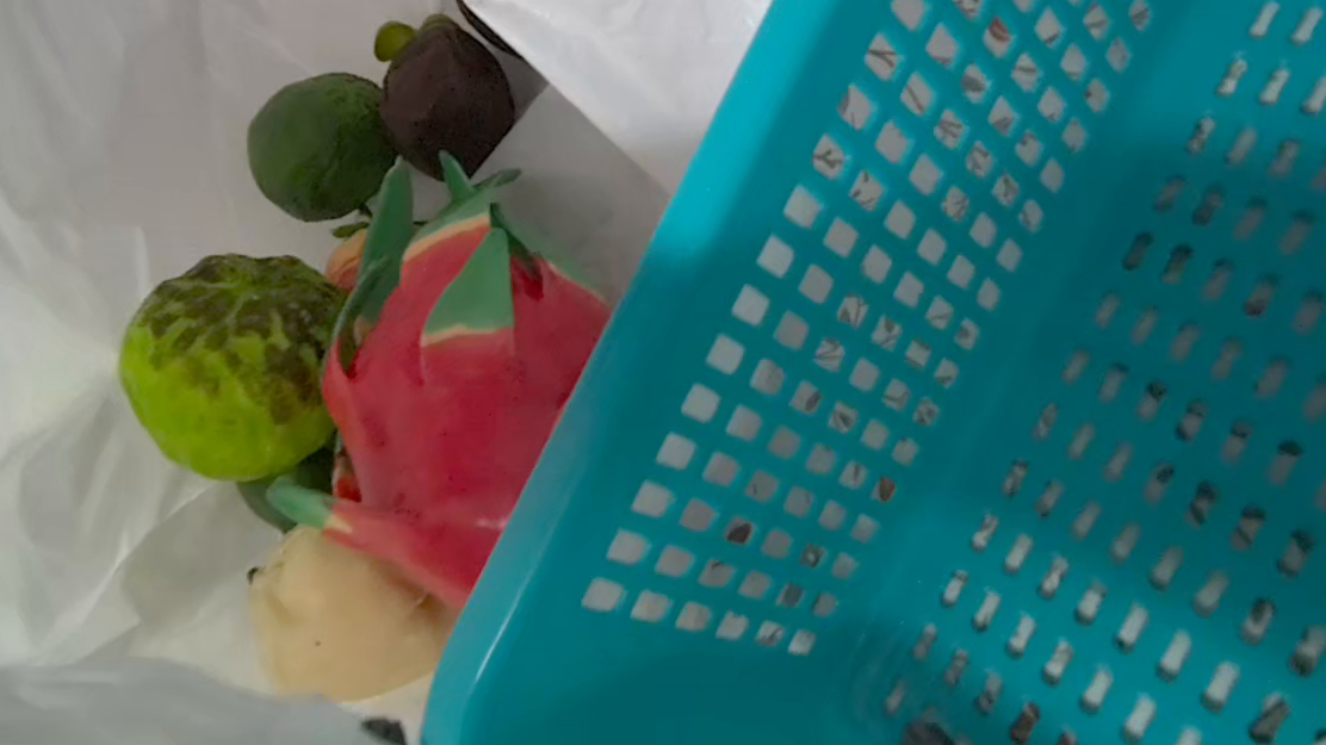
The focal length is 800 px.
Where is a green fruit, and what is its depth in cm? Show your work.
Position in the image: (231, 334)
Edge pixels: (221, 479), (235, 256)
Span in the image = √((235 − 221)² + (479 − 256)²) = 223 px
Real span ≈ 7.1 cm
Distance from the camera = focal length × real span ÷ span in the image = 800 × 7.1 ÷ 223 = 25.5 cm
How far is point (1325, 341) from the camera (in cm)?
17.3
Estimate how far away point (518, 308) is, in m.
0.23
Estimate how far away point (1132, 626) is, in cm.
18.2
